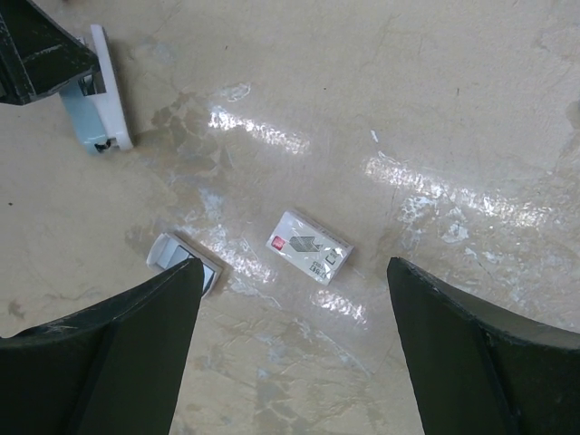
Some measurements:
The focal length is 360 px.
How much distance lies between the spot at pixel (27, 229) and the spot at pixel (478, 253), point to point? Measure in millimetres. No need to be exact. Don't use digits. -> Three hundred ninety-eight millimetres
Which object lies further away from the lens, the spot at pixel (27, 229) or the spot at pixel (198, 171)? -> The spot at pixel (27, 229)
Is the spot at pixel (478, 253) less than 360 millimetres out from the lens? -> Yep
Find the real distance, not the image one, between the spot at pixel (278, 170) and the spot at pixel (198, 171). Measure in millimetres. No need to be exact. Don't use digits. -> Sixty-nine millimetres
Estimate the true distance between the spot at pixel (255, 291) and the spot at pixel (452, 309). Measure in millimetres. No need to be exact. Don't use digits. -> Two hundred nine millimetres
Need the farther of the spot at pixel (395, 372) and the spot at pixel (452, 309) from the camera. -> The spot at pixel (395, 372)
